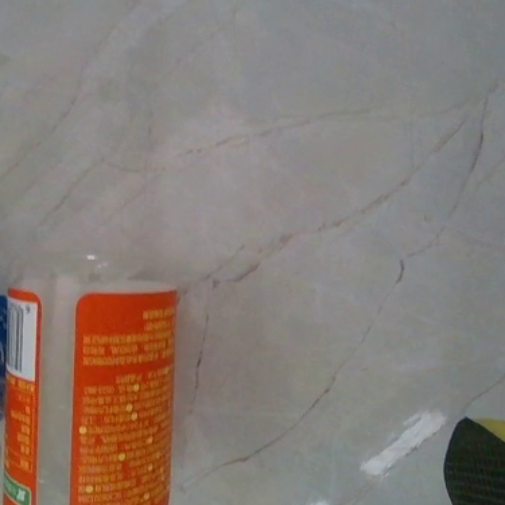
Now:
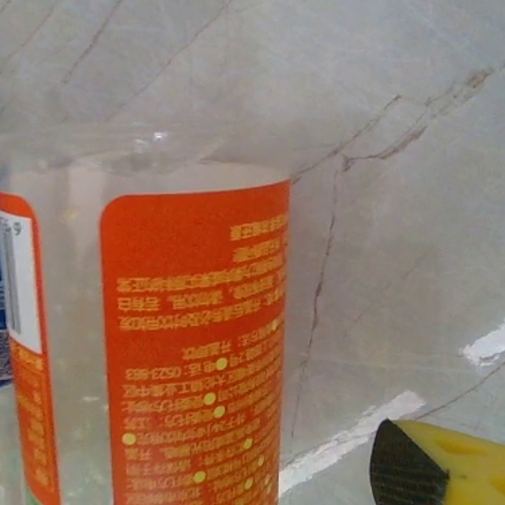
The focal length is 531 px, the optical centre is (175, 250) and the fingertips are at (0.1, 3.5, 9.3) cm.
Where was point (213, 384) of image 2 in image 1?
[131, 399]
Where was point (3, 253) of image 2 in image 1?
[13, 325]
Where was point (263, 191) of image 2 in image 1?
[161, 295]
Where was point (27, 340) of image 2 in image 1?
[26, 373]
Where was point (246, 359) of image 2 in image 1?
[150, 387]
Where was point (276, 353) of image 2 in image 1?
[167, 388]
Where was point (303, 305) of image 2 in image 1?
[189, 372]
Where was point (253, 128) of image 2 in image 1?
[159, 261]
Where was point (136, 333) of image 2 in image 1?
[91, 366]
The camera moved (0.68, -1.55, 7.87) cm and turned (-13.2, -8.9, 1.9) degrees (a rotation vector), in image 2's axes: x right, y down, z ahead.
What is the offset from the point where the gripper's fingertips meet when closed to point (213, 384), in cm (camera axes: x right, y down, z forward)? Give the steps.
Same point in image 1: (131, 399)
Lens distortion: small
Without the rotation = (131, 399) rotated by (13.2, 8.9, -1.9) degrees = (217, 273)
Shift in y = 273 - 384 = -111 px
Pixels from centre = 273 - 250 = 23 px
Depth = (focal length * move down - pixels from centre * move ahead) / shift = (531 * (-1.55) - 23 * 7.87) / (-111) = (-823.05 - 181.01) / (-111) = -1004.06 / (-111) = 9.0 cm
Right of the camera = (x - centre x) * depth / focal length = (213 - 175) * 9.0 / 531 = 0.6 cm
Down from the camera = (y - centre y) * depth / focal length = (384 - 250) * 9.0 / 531 = 2.3 cm
From the fingertips = (right, down, depth) - fingertips = (0.6, 2.3, 9.0) - (0.1, 3.5, 9.3) = (0.5, -1.2, -0.3) cm
Between the fingers? maybe
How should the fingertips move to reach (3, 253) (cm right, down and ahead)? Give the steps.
Same point in image 1: (13, 325)
Lens distortion: small
Without the rotation = (13, 325) rotated by (13.2, 8.9, -1.9) degrees = (101, 205)
Shift in x = 101 - 3 = 98 px
Pixels from centre = 101 - 175 = -74 px
Depth = (focal length * move right - pixels from centre * move ahead) / shift = (531 * 0.68 - (-74) * 7.87) / 98 = (361.08 - (-582.38)) / 98 = 943.46 / 98 = 9.6 cm
Right of the camera = (x - centre x) * depth / focal length = (3 - 175) * 9.6 / 531 = -3.1 cm
Down from the camera = (y - centre y) * depth / focal length = (253 - 250) * 9.6 / 531 = 0.1 cm
From the fingertips = (right, down, depth) - fingertips = (-3.1, 0.1, 9.6) - (0.1, 3.5, 9.3) = (-3.2, -3.4, 0.3) cm
Between the fingers? no
